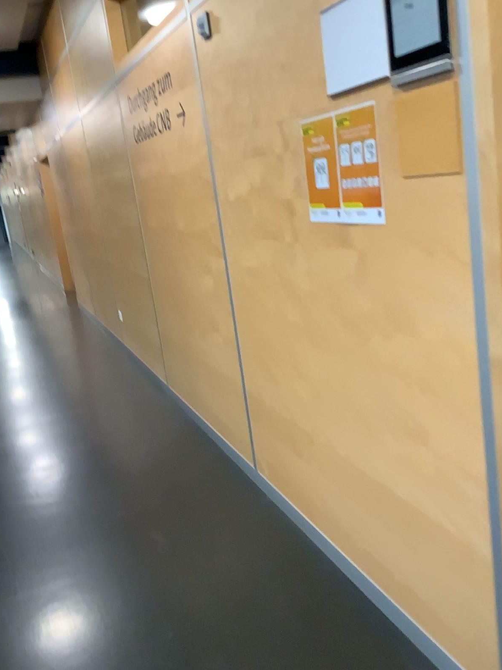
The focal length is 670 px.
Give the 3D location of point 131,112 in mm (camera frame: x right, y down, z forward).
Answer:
(-668, -1250, 3736)

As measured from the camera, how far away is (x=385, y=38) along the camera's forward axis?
149 centimetres

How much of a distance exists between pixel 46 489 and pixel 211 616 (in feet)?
4.87

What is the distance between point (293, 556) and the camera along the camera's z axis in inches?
100

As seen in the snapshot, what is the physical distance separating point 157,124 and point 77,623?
2326mm

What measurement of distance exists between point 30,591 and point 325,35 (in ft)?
7.11

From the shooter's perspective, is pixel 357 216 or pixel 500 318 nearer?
pixel 500 318

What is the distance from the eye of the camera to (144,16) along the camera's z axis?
3665mm

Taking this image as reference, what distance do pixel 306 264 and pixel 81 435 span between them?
2.44 metres

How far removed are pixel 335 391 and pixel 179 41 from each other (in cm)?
174

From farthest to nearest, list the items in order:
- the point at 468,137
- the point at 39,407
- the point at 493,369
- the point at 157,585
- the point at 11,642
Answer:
1. the point at 39,407
2. the point at 157,585
3. the point at 11,642
4. the point at 493,369
5. the point at 468,137

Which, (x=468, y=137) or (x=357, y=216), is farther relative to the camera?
(x=357, y=216)

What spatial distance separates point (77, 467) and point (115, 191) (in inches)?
82.3

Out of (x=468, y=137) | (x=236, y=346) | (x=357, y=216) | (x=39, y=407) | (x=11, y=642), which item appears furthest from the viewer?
(x=39, y=407)

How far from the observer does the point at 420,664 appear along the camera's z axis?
6.32 ft

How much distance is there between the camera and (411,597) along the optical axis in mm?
1988

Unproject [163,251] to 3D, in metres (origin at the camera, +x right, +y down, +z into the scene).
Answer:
(-0.51, -0.48, 3.88)

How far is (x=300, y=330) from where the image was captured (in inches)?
91.4

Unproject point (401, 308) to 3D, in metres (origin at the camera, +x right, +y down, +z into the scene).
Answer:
(0.38, -0.07, 1.70)

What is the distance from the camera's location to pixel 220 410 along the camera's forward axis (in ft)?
11.3

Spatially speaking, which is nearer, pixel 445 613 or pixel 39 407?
pixel 445 613

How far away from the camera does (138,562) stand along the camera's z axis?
263 centimetres

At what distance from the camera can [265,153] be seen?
2.26 meters
